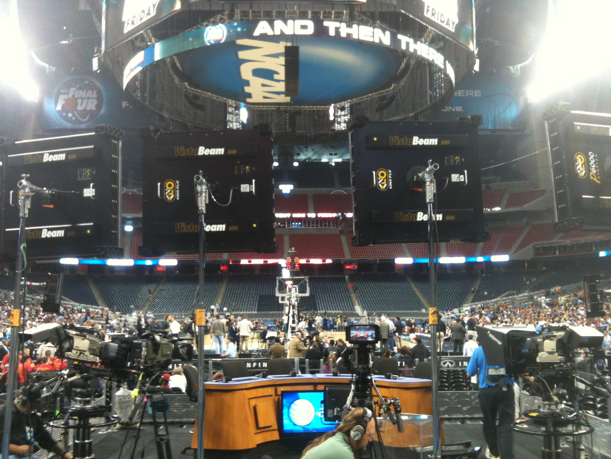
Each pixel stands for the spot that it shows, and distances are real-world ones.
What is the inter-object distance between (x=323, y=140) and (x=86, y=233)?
21.2 metres

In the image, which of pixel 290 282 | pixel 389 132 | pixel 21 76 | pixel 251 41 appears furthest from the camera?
pixel 21 76

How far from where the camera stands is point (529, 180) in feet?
138

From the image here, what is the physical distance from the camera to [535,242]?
38.5 m

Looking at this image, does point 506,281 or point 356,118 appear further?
point 506,281

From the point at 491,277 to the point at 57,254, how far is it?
122 ft

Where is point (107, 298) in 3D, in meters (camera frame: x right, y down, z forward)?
(-13.31, 4.66, 36.69)

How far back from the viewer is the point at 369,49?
16938 mm

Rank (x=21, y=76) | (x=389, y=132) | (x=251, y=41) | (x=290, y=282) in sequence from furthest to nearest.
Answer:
1. (x=21, y=76)
2. (x=290, y=282)
3. (x=251, y=41)
4. (x=389, y=132)

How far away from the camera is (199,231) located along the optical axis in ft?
21.8

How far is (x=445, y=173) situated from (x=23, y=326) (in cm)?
522

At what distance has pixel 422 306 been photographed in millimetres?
36094

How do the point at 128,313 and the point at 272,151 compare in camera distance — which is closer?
the point at 272,151

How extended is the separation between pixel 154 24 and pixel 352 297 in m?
27.6

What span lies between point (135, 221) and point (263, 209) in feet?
124

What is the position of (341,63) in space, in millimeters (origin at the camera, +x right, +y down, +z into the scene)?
(1127, -5197, 17141)

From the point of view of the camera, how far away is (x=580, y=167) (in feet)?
20.3

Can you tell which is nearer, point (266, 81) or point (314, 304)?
point (266, 81)

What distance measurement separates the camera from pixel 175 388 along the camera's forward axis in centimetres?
1064

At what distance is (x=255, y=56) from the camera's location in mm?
15609

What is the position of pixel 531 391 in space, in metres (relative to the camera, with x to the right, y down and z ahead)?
(3.08, 2.21, 7.45)

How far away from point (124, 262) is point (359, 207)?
35943 millimetres

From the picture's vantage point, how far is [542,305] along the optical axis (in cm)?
2989
